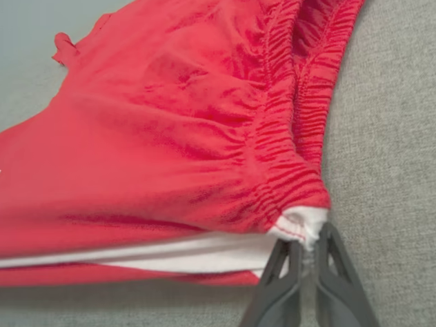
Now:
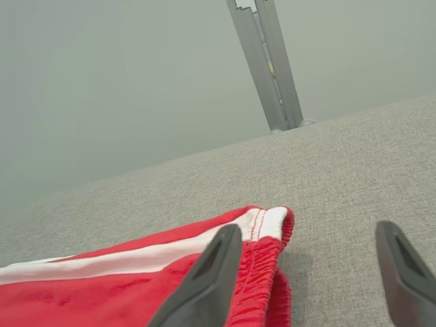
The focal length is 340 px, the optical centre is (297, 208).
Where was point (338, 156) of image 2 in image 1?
out of view
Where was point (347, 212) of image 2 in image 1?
out of view
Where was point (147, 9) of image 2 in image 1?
out of view
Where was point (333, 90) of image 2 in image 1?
out of view
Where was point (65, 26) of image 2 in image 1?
out of view
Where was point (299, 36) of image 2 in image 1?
out of view
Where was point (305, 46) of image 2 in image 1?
out of view
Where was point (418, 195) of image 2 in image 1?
out of view
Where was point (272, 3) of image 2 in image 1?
out of view
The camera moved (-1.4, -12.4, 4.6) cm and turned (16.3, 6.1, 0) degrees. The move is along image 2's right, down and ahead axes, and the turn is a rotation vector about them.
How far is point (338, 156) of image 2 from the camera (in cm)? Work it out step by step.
Same point in image 1: out of view, so can't triangulate
Estimated depth ≈ 31.1 cm
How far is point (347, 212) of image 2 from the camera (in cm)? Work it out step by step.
Same point in image 1: out of view, so can't triangulate
Estimated depth ≈ 24.3 cm
